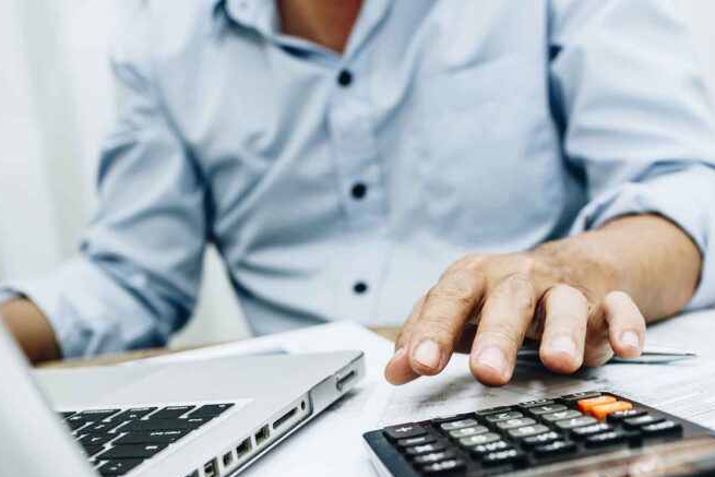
1. Could you check which is nearer to the camera, the calculator keypad at 527,436 or the pen at 644,357?
[a] the calculator keypad [b] the pen
a
2. The calculator keypad at 527,436 — real length?
[a] 12.4 cm [b] 5.7 cm
a
3. From where this photo was taken, how far away is the laptop keyboard at 134,431?
[a] 81.7 cm [b] 57.3 cm [c] 116.6 cm [d] 166.3 cm
b
